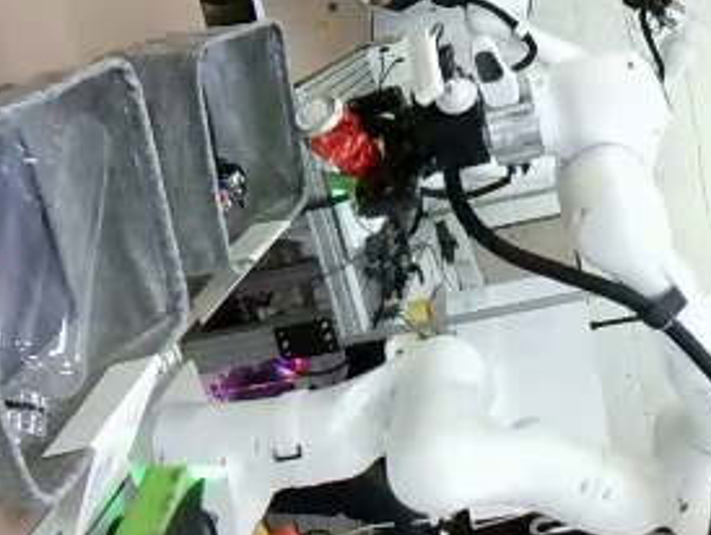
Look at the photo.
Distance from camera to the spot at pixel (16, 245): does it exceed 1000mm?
no
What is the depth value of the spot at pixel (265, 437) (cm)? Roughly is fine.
roughly 107cm
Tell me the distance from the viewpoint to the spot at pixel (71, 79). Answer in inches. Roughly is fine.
roughly 24in
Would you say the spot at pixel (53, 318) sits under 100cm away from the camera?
yes
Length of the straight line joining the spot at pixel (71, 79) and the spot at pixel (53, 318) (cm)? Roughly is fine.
roughly 20cm
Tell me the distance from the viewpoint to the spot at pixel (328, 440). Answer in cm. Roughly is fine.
roughly 106cm
